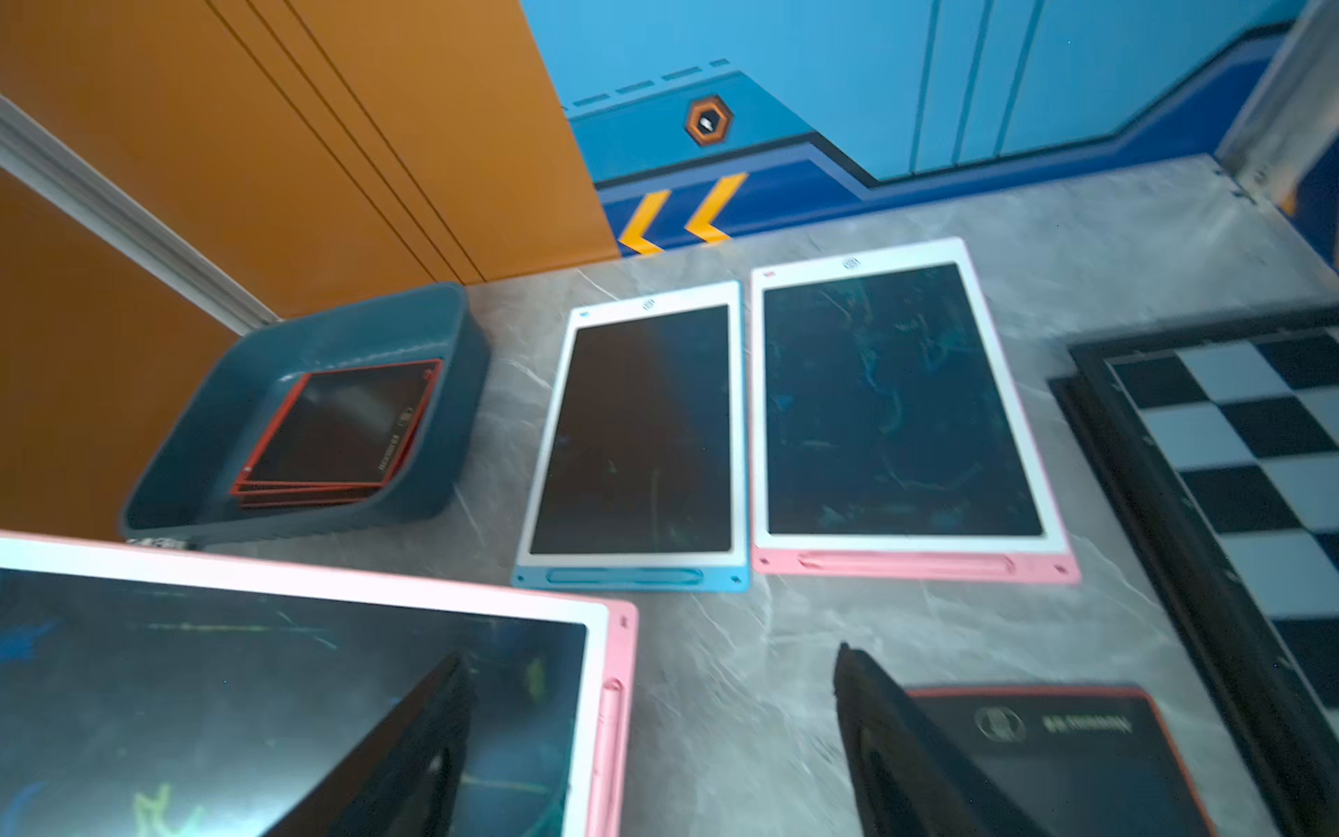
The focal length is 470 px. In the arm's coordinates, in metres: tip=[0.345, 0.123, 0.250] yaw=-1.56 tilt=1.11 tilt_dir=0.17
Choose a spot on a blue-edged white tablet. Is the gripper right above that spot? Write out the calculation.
Blue-edged white tablet: pixel (634, 510)
Where the gripper would land: (775, 741)
Gap right in the image ≈ -0.092 m
Gap up in the image ≈ 0.146 m
Image right, in the arm's axes = (cos(yaw), sin(yaw)) = (cos(-1.56), sin(-1.56)) = (0.011, -1.000)
Image up, in the arm's axes = (-sin(yaw), cos(yaw)) = (1.000, 0.011)
Move = gap right × image right + gap up × image up = -0.092 × (0.011, -1.000) + 0.146 × (1.000, 0.011) = (0.145, 0.094) m
Goal = tip + move = (0.345, 0.123) + (0.145, 0.094) = (0.490, 0.217) m
Length of the move = √(0.145² + 0.094²) = 0.173 m
Lined up (within 0.02 m)? 0.173 ≥ 0.02, so no
